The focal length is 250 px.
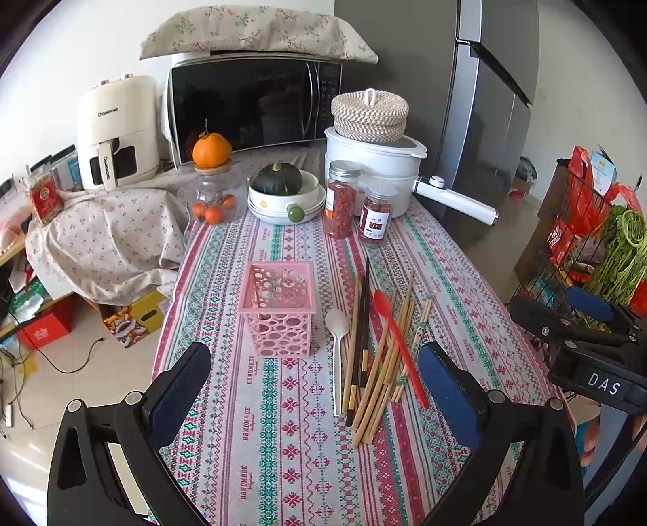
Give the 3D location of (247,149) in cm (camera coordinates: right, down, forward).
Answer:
(-17.5, -31.5, 56.2)

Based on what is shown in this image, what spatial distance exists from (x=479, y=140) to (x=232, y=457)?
88.7cm

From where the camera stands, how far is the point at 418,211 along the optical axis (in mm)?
614

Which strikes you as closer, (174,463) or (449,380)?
(449,380)

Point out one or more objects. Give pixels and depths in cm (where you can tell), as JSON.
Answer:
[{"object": "squash", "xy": [278, 179], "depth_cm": 46.7}, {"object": "pink perforated holder", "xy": [279, 308]}, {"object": "red spoon", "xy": [398, 344], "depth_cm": 30.6}, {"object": "white spoon", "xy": [338, 344], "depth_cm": 31.5}]

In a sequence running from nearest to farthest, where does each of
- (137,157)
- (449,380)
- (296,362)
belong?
(449,380) < (296,362) < (137,157)

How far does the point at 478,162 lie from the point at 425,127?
0.223 m

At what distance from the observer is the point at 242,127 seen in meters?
0.509

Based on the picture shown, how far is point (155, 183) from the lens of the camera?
0.487 meters

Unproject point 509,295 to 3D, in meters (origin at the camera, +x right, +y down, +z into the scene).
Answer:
(0.860, 0.098, 0.858)

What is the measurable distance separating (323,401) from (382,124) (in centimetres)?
45.4

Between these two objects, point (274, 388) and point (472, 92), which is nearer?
point (274, 388)

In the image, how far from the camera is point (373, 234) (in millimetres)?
456

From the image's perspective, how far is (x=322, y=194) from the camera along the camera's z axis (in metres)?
0.520

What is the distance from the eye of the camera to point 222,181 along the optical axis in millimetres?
471

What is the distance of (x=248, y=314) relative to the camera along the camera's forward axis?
0.229m

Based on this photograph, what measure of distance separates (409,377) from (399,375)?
1.4cm

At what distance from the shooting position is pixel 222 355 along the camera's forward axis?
0.294 meters
